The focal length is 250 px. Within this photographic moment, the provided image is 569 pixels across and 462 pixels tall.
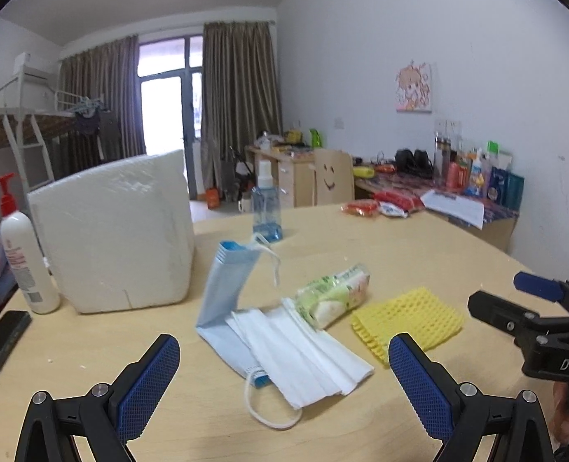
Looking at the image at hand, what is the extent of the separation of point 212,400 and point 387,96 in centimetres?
171.9

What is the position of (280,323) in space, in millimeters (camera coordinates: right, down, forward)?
(-4, 84, 220)

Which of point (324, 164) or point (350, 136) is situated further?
point (350, 136)

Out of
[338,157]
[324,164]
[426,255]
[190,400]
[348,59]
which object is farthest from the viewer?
[348,59]

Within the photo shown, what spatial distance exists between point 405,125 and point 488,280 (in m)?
1.289

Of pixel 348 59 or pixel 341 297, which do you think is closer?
pixel 341 297

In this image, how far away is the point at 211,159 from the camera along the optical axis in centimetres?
328.0

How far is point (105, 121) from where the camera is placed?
234.0 centimetres

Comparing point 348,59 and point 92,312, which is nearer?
point 92,312

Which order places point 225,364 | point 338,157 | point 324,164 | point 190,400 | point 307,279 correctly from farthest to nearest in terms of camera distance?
point 324,164 > point 338,157 > point 307,279 > point 225,364 > point 190,400

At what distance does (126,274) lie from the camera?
0.224m

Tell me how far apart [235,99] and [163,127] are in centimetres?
107.8

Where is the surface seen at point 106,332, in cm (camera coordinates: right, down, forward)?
(-18.9, 10.1, 20.4)

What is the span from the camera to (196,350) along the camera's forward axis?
19.4cm

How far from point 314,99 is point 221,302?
8.402ft

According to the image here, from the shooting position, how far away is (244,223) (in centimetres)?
48.1

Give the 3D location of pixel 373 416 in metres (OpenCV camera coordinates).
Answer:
(0.062, 0.125, 0.131)

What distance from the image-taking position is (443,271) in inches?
12.03

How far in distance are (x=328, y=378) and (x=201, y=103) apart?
3.716 metres

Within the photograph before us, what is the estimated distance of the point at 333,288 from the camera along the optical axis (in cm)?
23.1

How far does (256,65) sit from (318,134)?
66.42 inches

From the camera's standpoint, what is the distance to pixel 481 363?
0.510 feet

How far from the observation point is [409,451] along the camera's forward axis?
0.100m
